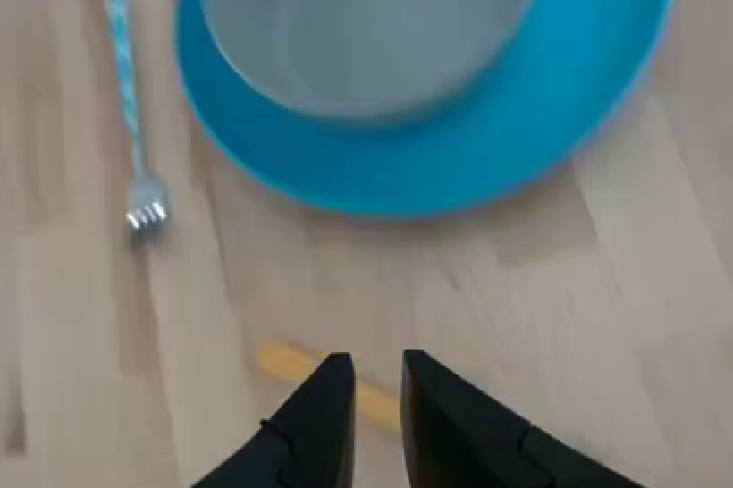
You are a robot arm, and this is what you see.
With the bowl near x=358, y=33 as reference, answer right or left: where is the thin silver fork near x=147, y=208 in the image?
left
From the camera's view, compared with the plate near x=429, y=167, is the thin silver fork near x=147, y=208 right or left?
left
To drag the plate near x=429, y=167 across to the bowl near x=358, y=33, does it go up or down in the image?
up
Picture-wise, does getting the bowl near x=358, y=33 to the thin silver fork near x=147, y=208 require moving it down or up?
down
Suppose the gripper extends 3.9 in forward. Do the fingertips end up beyond the point level with the thin silver fork near x=147, y=208? Answer yes or no.
no
